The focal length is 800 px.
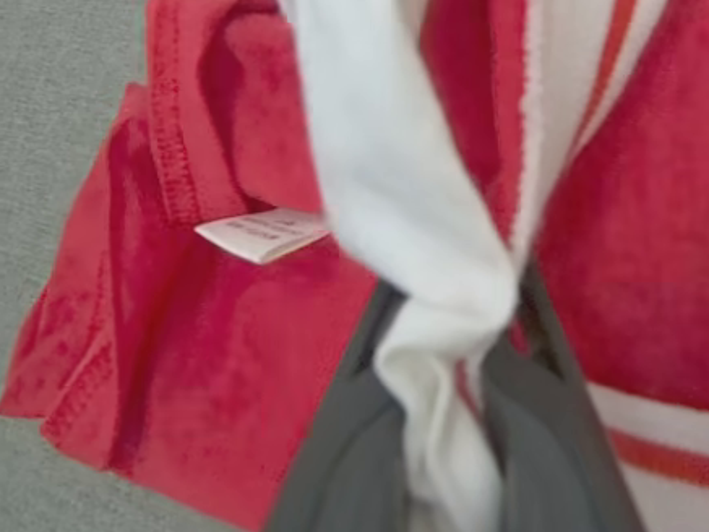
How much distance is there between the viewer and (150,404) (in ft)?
0.647

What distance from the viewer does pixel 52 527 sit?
0.791ft

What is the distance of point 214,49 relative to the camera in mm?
170

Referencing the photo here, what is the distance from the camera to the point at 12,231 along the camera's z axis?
27.8 centimetres

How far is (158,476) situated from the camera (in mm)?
201

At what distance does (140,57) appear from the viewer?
27.1 cm

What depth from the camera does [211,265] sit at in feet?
0.635

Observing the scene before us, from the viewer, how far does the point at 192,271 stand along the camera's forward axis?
0.638 feet
